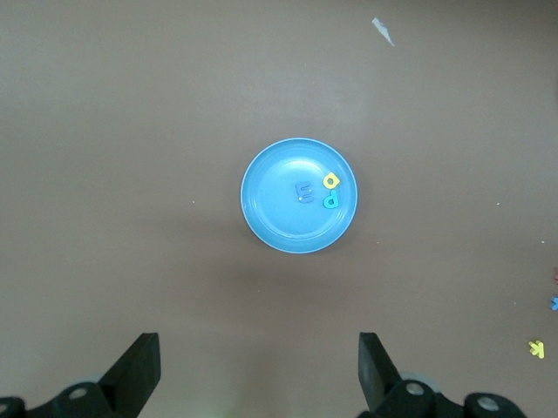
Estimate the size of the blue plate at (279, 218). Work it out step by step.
Actual size ≈ 19.8 cm
Edges: (258, 237), (340, 155)
Apparent size = √((340 - 258)² + (237 - 155)²) = 116 px
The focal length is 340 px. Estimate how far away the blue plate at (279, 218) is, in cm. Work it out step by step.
Distance = focal length · actual size / apparent size = 340 · 19.8 / 116 = 58.0 cm
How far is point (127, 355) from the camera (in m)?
0.127
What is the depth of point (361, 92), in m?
0.566
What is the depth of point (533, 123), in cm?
56.5
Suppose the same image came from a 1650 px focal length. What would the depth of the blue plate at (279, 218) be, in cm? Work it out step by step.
Distance = focal length · actual size / apparent size = 1650 · 19.8 / 116 = 281.6 cm
